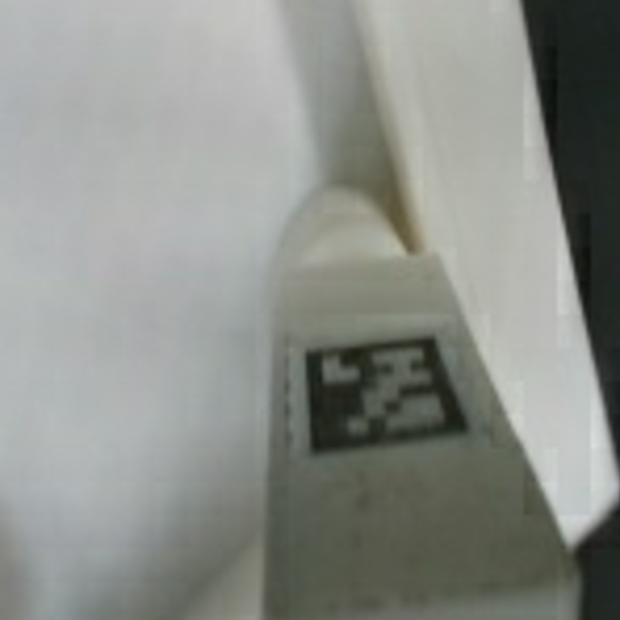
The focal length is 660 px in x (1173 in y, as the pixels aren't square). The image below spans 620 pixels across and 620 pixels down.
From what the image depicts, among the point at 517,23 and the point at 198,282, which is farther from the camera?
the point at 198,282

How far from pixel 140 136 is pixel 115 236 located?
0.046ft

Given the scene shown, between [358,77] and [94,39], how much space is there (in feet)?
0.186

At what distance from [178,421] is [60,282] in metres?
0.031

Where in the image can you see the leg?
(400,508)

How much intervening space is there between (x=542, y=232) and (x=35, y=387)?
0.371 feet

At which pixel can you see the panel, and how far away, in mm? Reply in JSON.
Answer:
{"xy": [98, 299], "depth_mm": 153}

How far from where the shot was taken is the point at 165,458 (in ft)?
0.525

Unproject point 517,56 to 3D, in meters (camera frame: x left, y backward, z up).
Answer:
(-0.040, -0.126, 0.028)

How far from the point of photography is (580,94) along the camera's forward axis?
0.516ft

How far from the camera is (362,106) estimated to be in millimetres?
152

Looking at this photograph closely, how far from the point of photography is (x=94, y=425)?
0.517ft

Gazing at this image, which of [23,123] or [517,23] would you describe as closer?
[517,23]

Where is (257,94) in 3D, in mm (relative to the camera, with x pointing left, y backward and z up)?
(12, -149, 27)

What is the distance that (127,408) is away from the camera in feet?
0.517

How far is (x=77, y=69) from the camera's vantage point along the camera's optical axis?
0.478ft

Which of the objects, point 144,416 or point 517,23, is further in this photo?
point 144,416

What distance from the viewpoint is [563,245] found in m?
0.133

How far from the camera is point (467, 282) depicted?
0.433 feet
